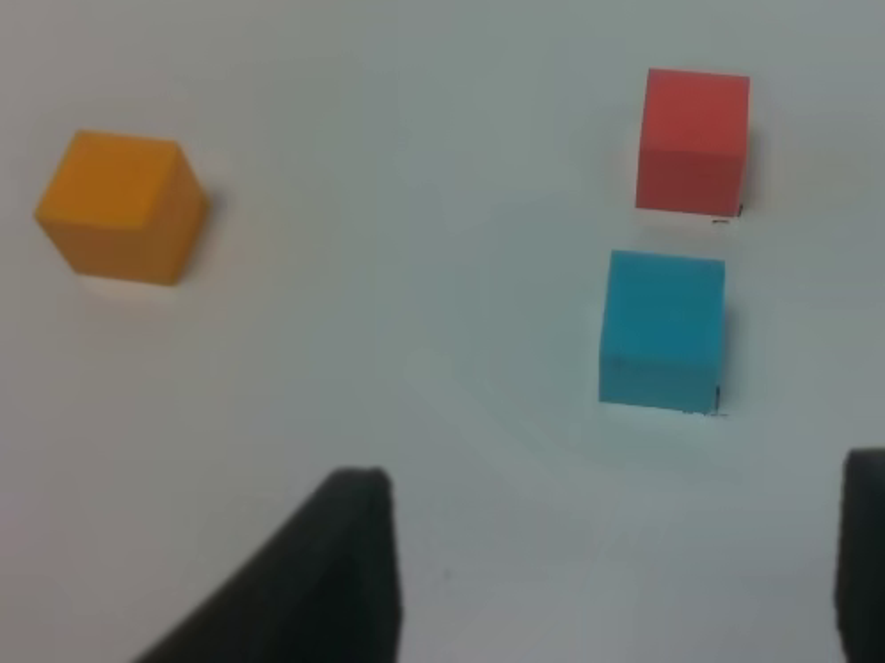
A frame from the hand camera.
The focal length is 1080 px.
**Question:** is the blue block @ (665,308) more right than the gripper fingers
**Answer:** yep

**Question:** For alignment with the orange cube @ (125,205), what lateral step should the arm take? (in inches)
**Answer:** left by 6.2 inches

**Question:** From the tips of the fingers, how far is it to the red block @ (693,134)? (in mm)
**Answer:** 304 millimeters

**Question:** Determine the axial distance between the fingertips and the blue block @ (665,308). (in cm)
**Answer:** 23.5 centimeters

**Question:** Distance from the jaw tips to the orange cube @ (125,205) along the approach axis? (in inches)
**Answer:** 10.8 inches

